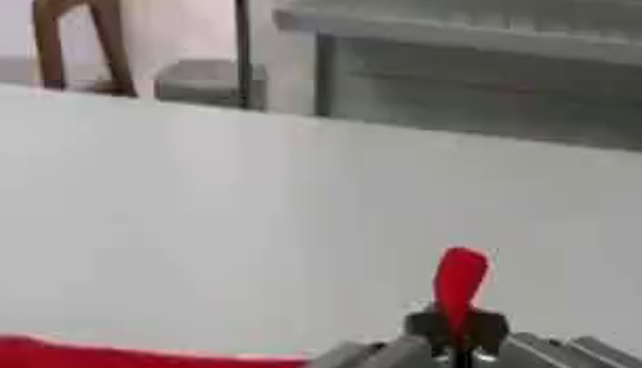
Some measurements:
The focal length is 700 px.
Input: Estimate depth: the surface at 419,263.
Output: 37.4 cm
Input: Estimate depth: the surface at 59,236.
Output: 41.1 cm
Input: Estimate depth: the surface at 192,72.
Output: 176.8 cm
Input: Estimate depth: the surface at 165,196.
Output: 45.6 cm
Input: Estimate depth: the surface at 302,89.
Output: 152.1 cm
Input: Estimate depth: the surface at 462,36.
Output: 119.0 cm
